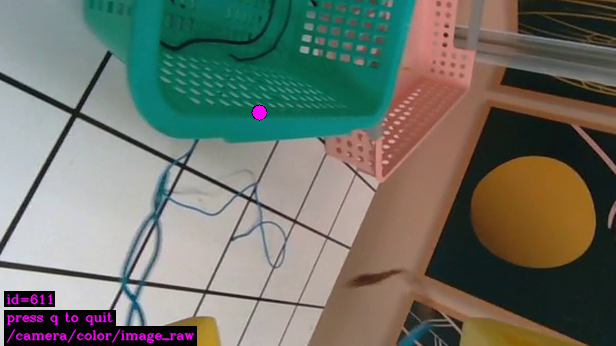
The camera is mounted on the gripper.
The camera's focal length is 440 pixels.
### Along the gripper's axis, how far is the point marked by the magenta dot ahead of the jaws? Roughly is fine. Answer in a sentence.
Ignoring sideways offset, the point marked by the magenta dot is ahead of the fingertips along the approach axis by 18 cm.

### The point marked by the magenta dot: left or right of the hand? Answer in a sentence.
Horizontally, the point marked by the magenta dot is offset from the gripper to the left.

